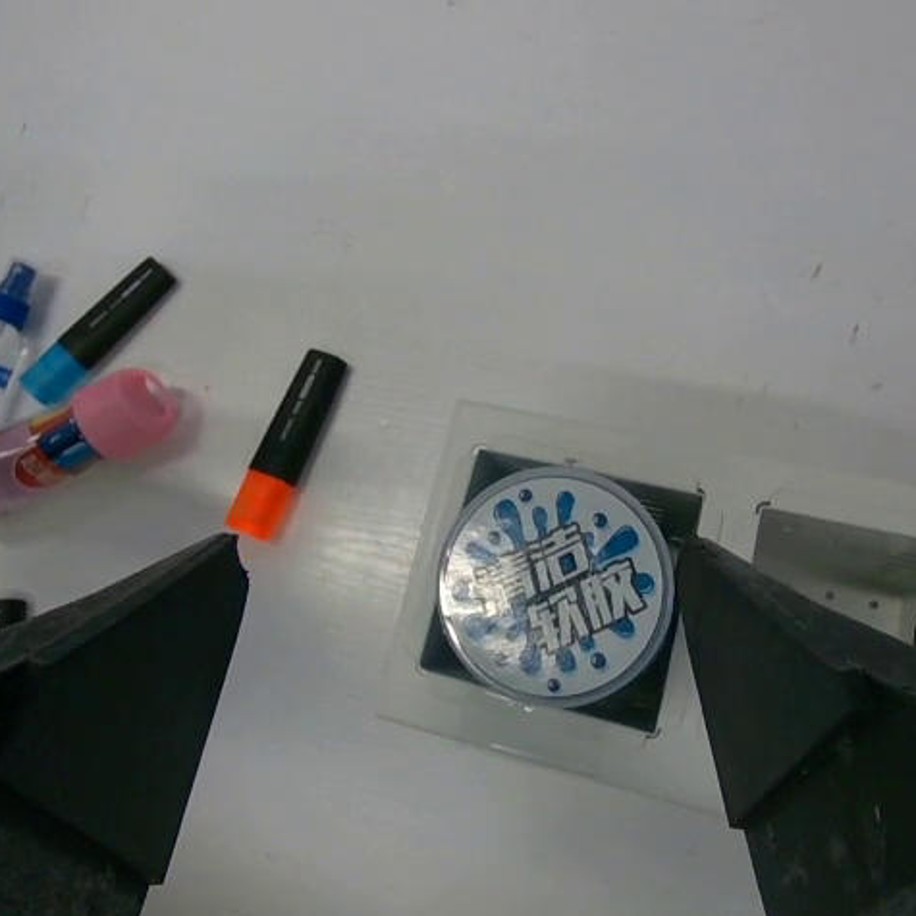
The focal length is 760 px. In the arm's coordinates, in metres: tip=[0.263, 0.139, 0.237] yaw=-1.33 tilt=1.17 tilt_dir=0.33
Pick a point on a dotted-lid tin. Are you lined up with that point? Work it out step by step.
Dotted-lid tin: pixel (558, 587)
Where the gripper would land if lowered vertically: (510, 587)
Gap right in the image ≈ 0.013 m
Gap up in the image ≈ 0.000 m
Image right, in the arm's axes = (cos(yaw), sin(yaw)) = (cos(-1.33), sin(-1.33)) = (0.238, -0.971)
Image up, in the arm's axes = (-sin(yaw), cos(yaw)) = (0.971, 0.238)
Move = gap right · image right + gap up · image up = 0.013 · (0.238, -0.971) + 0.000 · (0.971, 0.238) = (0.003, -0.013) m
Goal = tip + move = (0.263, 0.139) + (0.003, -0.013) = (0.266, 0.126) m
Distance to move = √(0.003² + (-0.013)²) = 0.013 m
Lined up (within 0.02 m)? 0.013 < 0.02, so yes
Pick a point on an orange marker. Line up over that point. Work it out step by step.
Orange marker: pixel (263, 506)
Where the gripper would land if lowered vertically: (510, 587)
Gap right in the image ≈ -0.154 m
Gap up in the image ≈ 0.061 m
Image right, in the arm's axes = (cos(yaw), sin(yaw)) = (cos(-1.33), sin(-1.33)) = (0.238, -0.971)
Image up, in the arm's axes = (-sin(yaw), cos(yaw)) = (0.971, 0.238)
Move = gap right · image right + gap up · image up = -0.154 · (0.238, -0.971) + 0.061 · (0.971, 0.238) = (0.023, 0.164) m
Goal = tip + move = (0.263, 0.139) + (0.023, 0.164) = (0.286, 0.303) m
Distance to move = √(0.023² + 0.164²) = 0.166 m
Lined up before moving (within 0.02 m)? 0.166 ≥ 0.02, so no
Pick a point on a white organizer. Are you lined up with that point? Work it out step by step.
White organizer: pixel (891, 554)
Where the gripper would land if lowered vertically: (510, 587)
Gap right in the image ≈ 0.114 m
Gap up in the image ≈ 0.015 m
Image right, in the arm's axes = (cos(yaw), sin(yaw)) = (cos(-1.33), sin(-1.33)) = (0.238, -0.971)
Image up, in the arm's axes = (-sin(yaw), cos(yaw)) = (0.971, 0.238)
Move = gap right · image right + gap up · image up = 0.114 · (0.238, -0.971) + 0.015 · (0.971, 0.238) = (0.042, -0.107) m
Goal = tip + move = (0.263, 0.139) + (0.042, -0.107) = (0.305, 0.032) m
Distance to move = √(0.042² + (-0.107)²) = 0.115 m
Lined up (within 0.02 m)? 0.115 ≥ 0.02, so no
